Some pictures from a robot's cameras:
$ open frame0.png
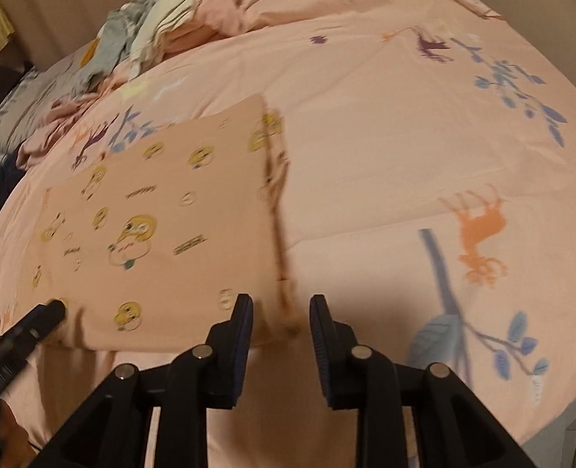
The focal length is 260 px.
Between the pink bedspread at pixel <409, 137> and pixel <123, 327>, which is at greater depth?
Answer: the pink bedspread at pixel <409, 137>
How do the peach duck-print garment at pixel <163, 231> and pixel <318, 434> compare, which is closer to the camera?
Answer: pixel <318, 434>
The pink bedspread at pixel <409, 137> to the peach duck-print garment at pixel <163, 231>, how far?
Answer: roughly 21.8cm
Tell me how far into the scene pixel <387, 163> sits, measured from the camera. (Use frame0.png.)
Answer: roughly 18.6cm
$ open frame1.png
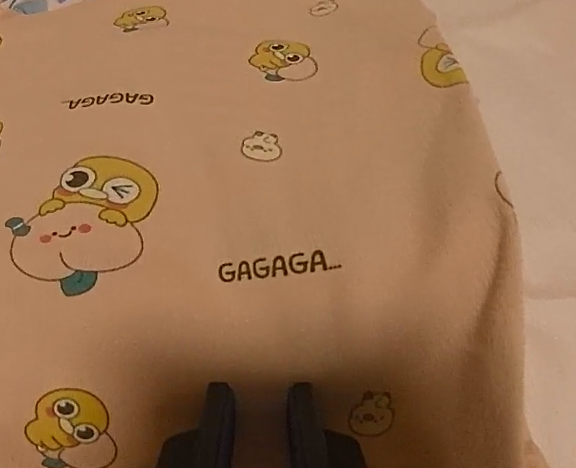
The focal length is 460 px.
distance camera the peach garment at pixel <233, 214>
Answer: roughly 12.7cm
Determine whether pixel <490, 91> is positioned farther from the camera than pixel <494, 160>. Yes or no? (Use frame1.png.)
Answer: yes
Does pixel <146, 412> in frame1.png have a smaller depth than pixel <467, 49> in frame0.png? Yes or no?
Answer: yes
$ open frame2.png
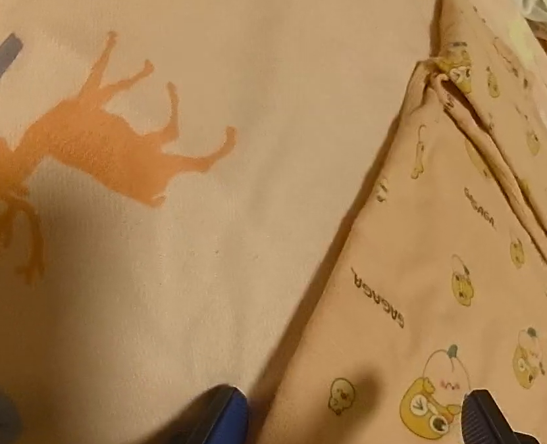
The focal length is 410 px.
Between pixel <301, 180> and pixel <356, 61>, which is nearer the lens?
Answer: pixel <301, 180>
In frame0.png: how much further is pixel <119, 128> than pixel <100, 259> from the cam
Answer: roughly 13.1cm
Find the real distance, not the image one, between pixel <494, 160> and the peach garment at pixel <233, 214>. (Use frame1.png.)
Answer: roughly 7.5cm
